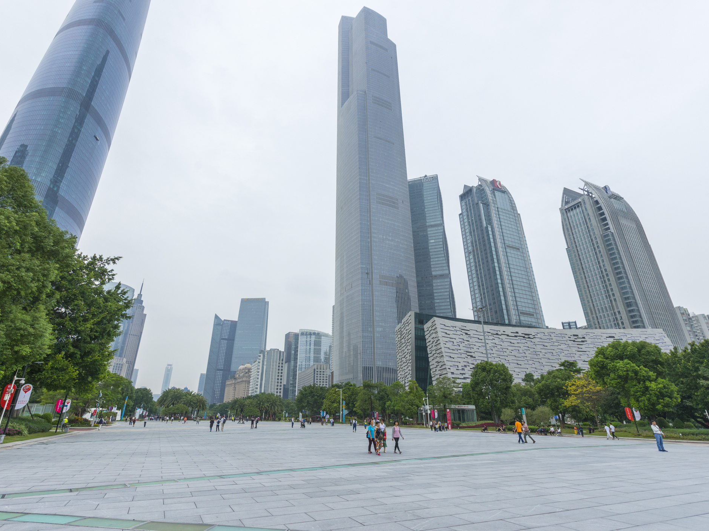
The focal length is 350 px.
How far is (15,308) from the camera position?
19.5 metres

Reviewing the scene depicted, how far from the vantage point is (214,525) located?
588 cm

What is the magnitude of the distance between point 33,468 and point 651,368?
220 ft

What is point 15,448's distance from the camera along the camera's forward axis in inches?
759

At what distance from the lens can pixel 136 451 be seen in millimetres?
19338

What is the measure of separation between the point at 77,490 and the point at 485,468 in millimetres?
13814

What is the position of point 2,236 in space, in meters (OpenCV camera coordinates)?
(-20.80, -1.69, 19.68)

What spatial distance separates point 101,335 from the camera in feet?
103

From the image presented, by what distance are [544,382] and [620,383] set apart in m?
18.3

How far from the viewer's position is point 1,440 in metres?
20.3

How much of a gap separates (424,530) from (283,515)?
106 inches

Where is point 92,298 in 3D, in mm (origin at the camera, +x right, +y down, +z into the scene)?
(-24050, 3031, 30913)

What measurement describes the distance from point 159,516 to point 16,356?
24.0 m

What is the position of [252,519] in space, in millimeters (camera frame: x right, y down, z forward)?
(-1891, 4702, 6328)

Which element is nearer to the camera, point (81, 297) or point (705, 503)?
point (705, 503)

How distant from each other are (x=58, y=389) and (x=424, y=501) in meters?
37.1

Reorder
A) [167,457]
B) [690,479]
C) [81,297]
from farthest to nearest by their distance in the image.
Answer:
[81,297] → [167,457] → [690,479]

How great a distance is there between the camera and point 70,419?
49626mm

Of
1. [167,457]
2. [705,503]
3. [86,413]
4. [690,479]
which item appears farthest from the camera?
[86,413]

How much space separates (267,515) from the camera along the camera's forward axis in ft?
22.1

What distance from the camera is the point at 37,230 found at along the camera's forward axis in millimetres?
21859

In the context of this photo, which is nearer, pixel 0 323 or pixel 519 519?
pixel 519 519

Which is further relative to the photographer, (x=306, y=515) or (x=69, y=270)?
(x=69, y=270)
